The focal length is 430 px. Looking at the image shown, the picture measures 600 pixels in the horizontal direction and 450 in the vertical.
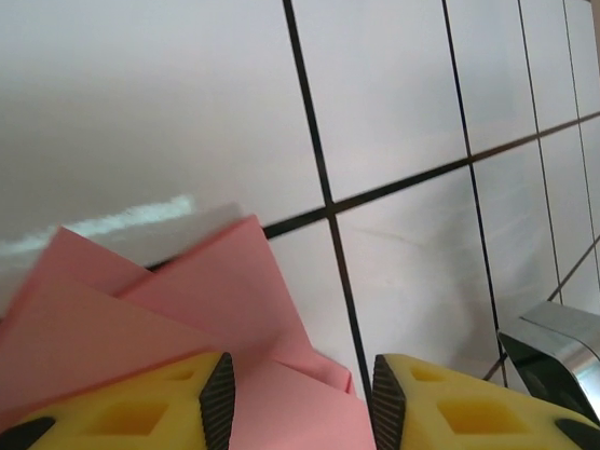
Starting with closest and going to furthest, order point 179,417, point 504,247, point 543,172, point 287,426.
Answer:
point 179,417, point 287,426, point 504,247, point 543,172

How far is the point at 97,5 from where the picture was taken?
0.085 meters

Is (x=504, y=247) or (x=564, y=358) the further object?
(x=504, y=247)

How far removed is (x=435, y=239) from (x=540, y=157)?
0.141 m

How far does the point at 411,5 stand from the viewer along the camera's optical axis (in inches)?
6.63

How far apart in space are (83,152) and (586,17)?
43.8cm

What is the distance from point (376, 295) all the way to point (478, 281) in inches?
3.07

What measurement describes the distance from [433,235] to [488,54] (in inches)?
4.43

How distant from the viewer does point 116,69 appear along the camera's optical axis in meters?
0.087

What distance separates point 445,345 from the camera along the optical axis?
174mm

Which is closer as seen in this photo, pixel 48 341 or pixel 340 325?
pixel 48 341

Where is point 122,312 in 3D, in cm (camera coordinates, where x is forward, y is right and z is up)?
(8.5, -3.5, -1.7)

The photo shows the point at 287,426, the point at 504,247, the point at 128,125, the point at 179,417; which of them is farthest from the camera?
the point at 504,247

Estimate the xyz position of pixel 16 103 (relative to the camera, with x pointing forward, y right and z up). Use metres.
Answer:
(0.075, -0.051, 0.022)

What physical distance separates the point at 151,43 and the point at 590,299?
36.7 centimetres

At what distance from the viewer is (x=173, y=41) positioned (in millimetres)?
96

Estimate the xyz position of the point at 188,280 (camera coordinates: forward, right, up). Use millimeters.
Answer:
(95, -25, -12)

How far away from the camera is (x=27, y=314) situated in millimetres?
75

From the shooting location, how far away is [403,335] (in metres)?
0.154

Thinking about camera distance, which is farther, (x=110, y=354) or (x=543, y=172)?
(x=543, y=172)

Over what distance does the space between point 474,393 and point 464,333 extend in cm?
12.3

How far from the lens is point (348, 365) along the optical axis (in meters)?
0.133

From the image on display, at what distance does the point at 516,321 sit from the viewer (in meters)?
0.162
